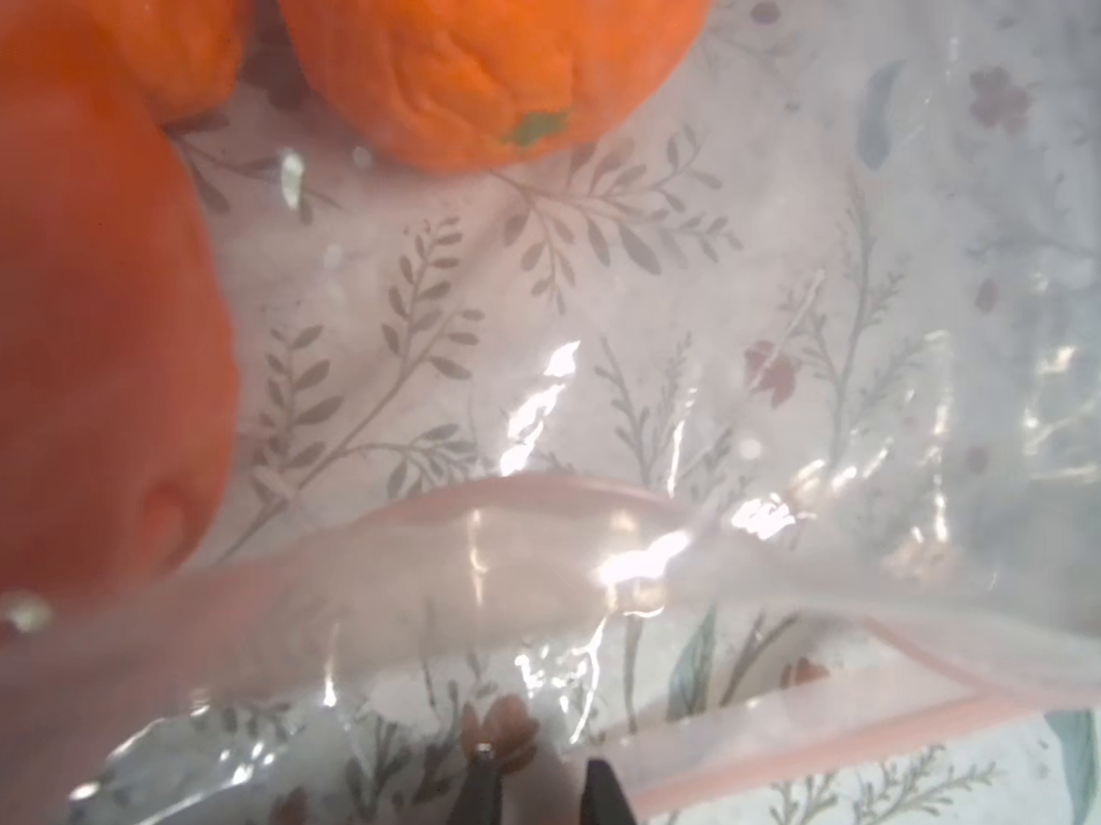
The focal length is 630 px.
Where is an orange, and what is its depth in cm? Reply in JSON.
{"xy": [490, 10], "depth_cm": 8.2}
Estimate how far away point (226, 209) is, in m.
0.107
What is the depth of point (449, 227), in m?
0.115
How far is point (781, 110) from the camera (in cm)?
13.8
